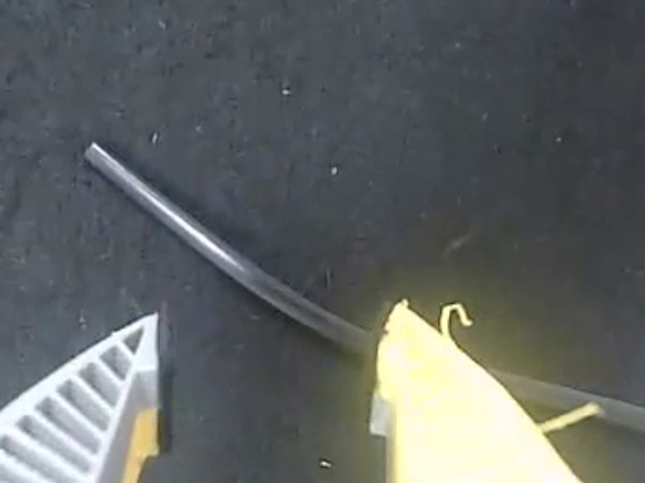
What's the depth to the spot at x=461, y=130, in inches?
7 inches
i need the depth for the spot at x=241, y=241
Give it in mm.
165 millimeters
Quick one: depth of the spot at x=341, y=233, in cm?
17 centimeters
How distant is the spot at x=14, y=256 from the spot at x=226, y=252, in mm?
40 millimeters
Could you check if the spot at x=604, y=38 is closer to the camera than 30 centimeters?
yes
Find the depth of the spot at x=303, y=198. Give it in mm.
167 millimeters
